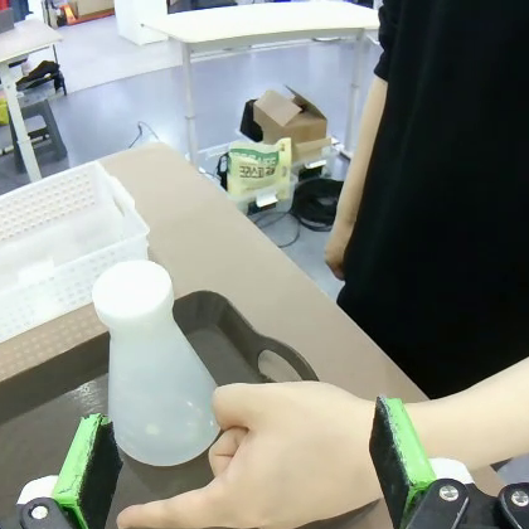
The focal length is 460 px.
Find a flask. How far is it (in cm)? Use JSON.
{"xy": [161, 383], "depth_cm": 31.8}
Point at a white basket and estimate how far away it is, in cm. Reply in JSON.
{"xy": [18, 261], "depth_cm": 57.8}
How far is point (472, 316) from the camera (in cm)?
39.5
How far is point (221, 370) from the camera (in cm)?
44.3
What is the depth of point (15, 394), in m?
0.413
